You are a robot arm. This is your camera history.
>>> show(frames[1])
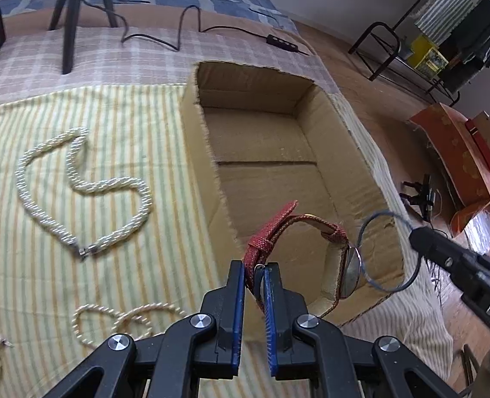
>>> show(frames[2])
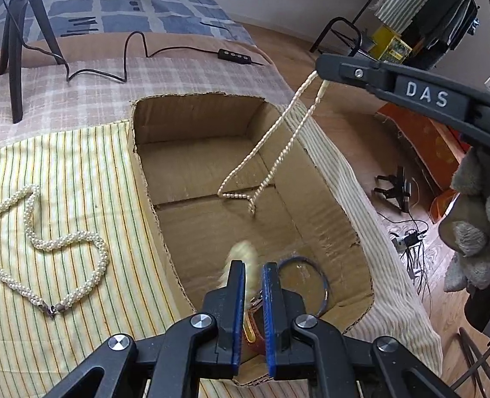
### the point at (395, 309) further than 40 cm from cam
No.

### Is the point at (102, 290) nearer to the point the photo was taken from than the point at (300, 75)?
Yes.

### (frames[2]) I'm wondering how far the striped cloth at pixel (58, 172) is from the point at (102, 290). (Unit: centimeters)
12.8 cm.

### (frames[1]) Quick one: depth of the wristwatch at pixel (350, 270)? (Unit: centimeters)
12.5 cm.

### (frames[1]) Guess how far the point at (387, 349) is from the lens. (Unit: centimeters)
6.0 cm.

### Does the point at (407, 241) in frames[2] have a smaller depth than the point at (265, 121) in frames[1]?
No.

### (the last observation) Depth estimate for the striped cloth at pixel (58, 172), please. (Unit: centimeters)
21.8 cm.

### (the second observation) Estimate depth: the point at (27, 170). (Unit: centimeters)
20.2 cm.

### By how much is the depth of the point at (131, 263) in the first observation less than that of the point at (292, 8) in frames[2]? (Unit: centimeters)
135.8 cm.

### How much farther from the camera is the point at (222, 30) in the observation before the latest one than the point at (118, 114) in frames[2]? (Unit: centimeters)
12.7 cm.

